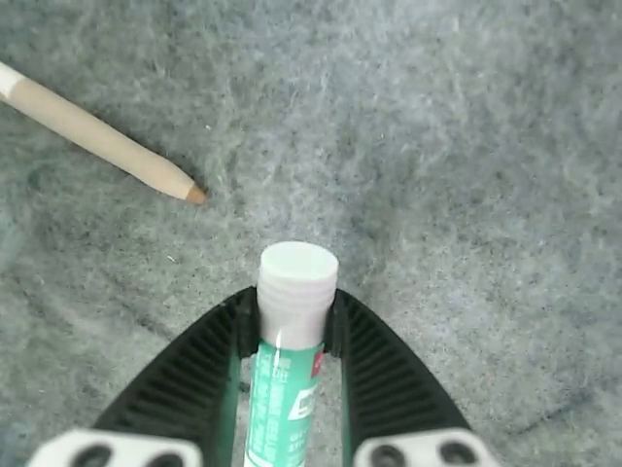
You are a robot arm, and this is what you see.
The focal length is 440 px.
I'd like the distance from the camera to the green glue stick @ (287, 361).
A. 6.6 centimetres
B. 12.3 centimetres
=> B
checking depth order, the spot at pixel (584, 417) or the spot at pixel (275, 298) nearer the camera?
A. the spot at pixel (275, 298)
B. the spot at pixel (584, 417)
=> A
Next, the distance between the spot at pixel (294, 80) and the green glue stick @ (287, 361).
A. 66.4 centimetres
B. 18.3 centimetres
C. 9.6 centimetres
D. 34.9 centimetres
=> C
Please report the distance between the lens and the spot at pixel (556, 211).
A. 16.8 centimetres
B. 5.2 centimetres
C. 30.0 centimetres
D. 9.4 centimetres
=> A
Is the spot at pixel (405, 274) less than 40 centimetres from the camera?
A. Yes
B. No
=> A
Tell me the distance from the viewpoint to the spot at pixel (155, 249).
A. 11.1 centimetres
B. 17.2 centimetres
=> B
Let me know whether the spot at pixel (608, 28) is farther from the camera than 28 centimetres.
A. No
B. Yes
=> A
